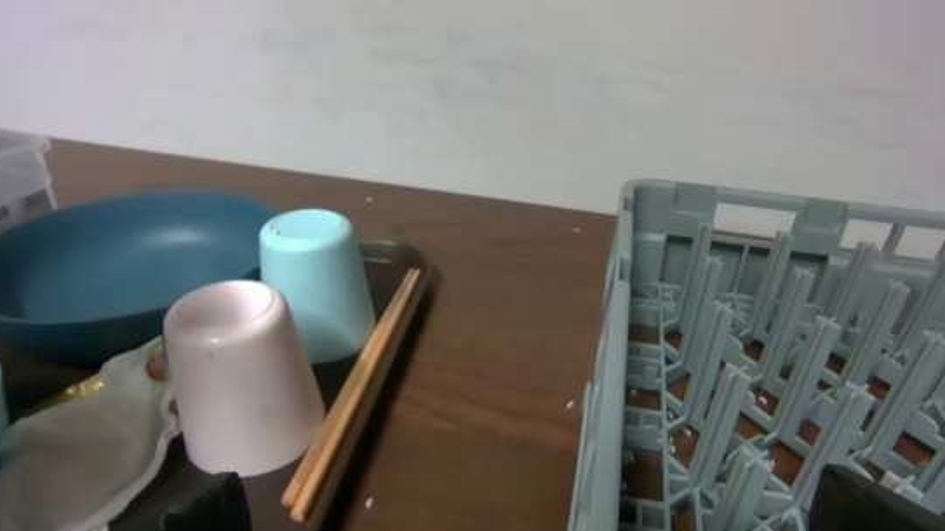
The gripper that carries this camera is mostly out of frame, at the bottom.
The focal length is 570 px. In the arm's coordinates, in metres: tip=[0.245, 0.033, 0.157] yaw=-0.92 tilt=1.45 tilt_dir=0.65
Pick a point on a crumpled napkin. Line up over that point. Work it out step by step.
Crumpled napkin: at (68, 462)
Going straight down, the gripper lands: below the picture
Gap right in the picture: about -0.221 m
Gap up in the picture: about 0.131 m
Picture right, in the arm's axes = (cos(yaw), sin(yaw)) = (cos(-0.92), sin(-0.92)) = (0.606, -0.796)
Picture up, in the arm's axes = (-sin(yaw), cos(yaw)) = (0.796, 0.606)
Move = gap right * picture right + gap up * picture up = -0.221 * (0.606, -0.796) + 0.131 * (0.796, 0.606) = (-0.030, 0.255) m
New position = tip + move = (0.245, 0.033) + (-0.030, 0.255) = (0.215, 0.288) m
Length of the move = sqrt((-0.030)^2 + 0.255^2) = 0.257 m
Lined up before moving (within 0.02 m)? 0.257 >= 0.02, so no
